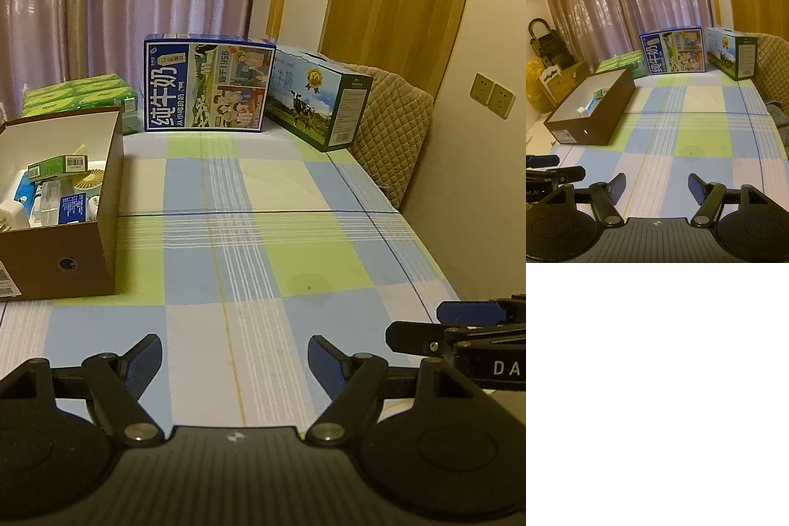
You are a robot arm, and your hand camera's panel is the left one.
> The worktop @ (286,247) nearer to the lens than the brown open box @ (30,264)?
No.
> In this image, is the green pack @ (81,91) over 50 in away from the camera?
No.
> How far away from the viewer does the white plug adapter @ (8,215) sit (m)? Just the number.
0.346
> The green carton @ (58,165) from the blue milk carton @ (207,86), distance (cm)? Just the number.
37.6
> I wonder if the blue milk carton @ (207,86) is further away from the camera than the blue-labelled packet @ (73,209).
Yes.
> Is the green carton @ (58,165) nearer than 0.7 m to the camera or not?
Yes.
